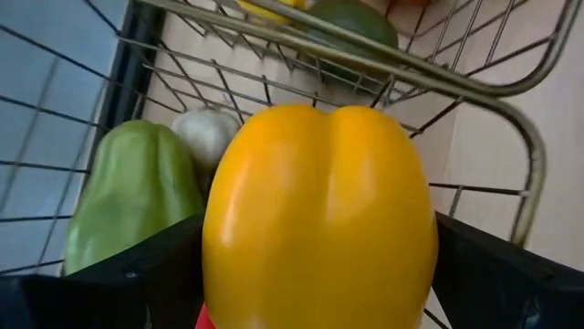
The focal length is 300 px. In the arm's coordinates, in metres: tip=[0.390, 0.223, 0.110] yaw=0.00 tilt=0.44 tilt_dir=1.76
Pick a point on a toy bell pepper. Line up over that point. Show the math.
Toy bell pepper: pixel (321, 233)
Where the gripper would land: (321, 219)
Offset right in the image ≈ 0.000 m
Offset up in the image ≈ -0.001 m
Image right, in the arm's axes = (cos(yaw), sin(yaw)) = (cos(0.00), sin(0.00)) = (1.000, 0.000)
Image up, in the arm's axes = (-sin(yaw), cos(yaw)) = (0.000, 1.000)
Move = offset right × image right + offset up × image up = 0.000 × (1.000, 0.000) + (-0.001) × (0.000, 1.000) = (0.000, -0.001) m
New position = tip + move = (0.390, 0.223) + (0.000, -0.001) = (0.390, 0.222) m
Distance to move = √(0.000² + (-0.001)²) = 0.001 m
Lined up to begin with (within 0.02 m)? 0.001 < 0.02, so yes
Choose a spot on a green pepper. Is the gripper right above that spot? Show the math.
Green pepper: pixel (140, 196)
Where the gripper would land: (321, 219)
Offset right in the image ≈ -0.091 m
Offset up in the image ≈ 0.008 m
Image right, in the arm's axes = (cos(yaw), sin(yaw)) = (cos(0.00), sin(0.00)) = (1.000, 0.000)
Image up, in the arm's axes = (-sin(yaw), cos(yaw)) = (0.000, 1.000)
Move = offset right × image right + offset up × image up = -0.091 × (1.000, 0.000) + 0.008 × (0.000, 1.000) = (-0.091, 0.008) m
New position = tip + move = (0.390, 0.223) + (-0.091, 0.008) = (0.299, 0.231) m
Distance to move = √((-0.091)² + 0.008²) = 0.091 m
Lined up (within 0.02 m)? 0.091 ≥ 0.02, so no
